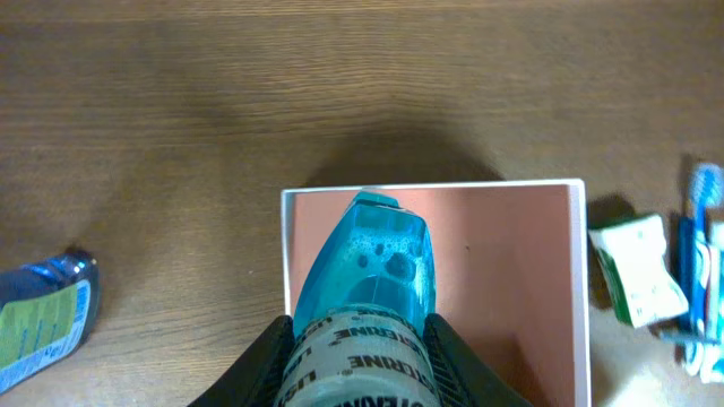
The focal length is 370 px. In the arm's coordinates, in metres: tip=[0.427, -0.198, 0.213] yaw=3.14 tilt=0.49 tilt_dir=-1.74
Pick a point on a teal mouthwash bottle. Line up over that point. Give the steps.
Teal mouthwash bottle: at (373, 266)
Spot straight below the gripper: (359, 334)
Error right in the picture ≈ 0.004 m
Error up in the picture ≈ 0.017 m
Picture right, in the arm's axes = (cos(yaw), sin(yaw)) = (cos(3.14), sin(3.14)) = (-1.000, 0.002)
Picture up, in the arm's axes = (-sin(yaw), cos(yaw)) = (-0.002, -1.000)
Move = error right * picture right + error up * picture up = 0.004 * (-1.000, 0.002) + 0.017 * (-0.002, -1.000) = (-0.004, -0.017) m
Goal = tip + move = (0.427, -0.198) + (-0.004, -0.017) = (0.423, -0.215) m
Length of the move = sqrt((-0.004)^2 + (-0.017)^2) = 0.017 m
Lined up before the move (within 0.02 m)? 0.017 < 0.02, so yes
